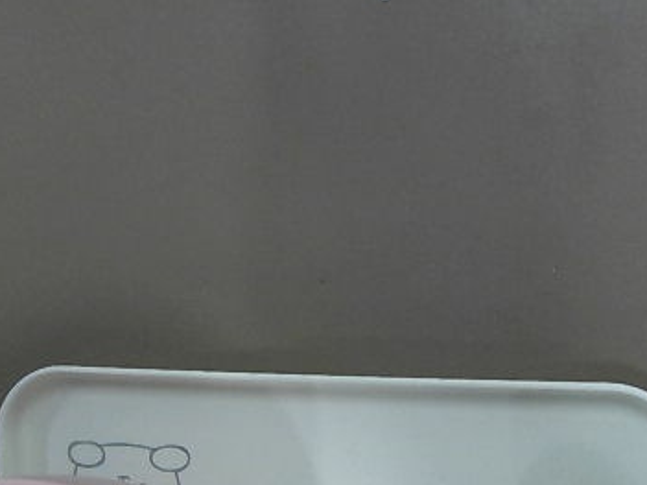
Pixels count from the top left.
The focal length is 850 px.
Taking depth into account, pixel (570, 366) and pixel (351, 203) are 11.4 cm apart.
The depth of pixel (537, 176) is 34.1 cm.
The range from the camera to pixel (570, 366) is 33.5 cm.
From pixel (537, 176) to pixel (163, 338) it is 17.9 cm.
Pixel (295, 205) appears at a camera distance of 37.2 cm.
The distance between the lens and pixel (351, 203) is 36.4 cm.
From the lens, pixel (163, 338) is about 38.8 cm away.
Pixel (218, 399) and pixel (35, 343) are 9.3 cm apart.
